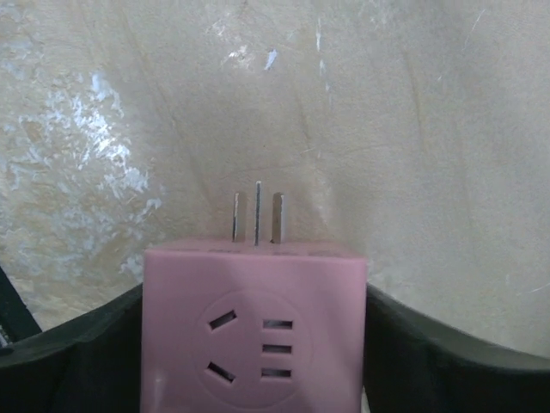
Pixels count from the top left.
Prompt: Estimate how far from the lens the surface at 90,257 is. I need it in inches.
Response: Approximately 6.1 inches

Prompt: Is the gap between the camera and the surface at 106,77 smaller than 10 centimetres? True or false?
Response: False

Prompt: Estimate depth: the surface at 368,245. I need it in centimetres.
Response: Approximately 15.5 centimetres

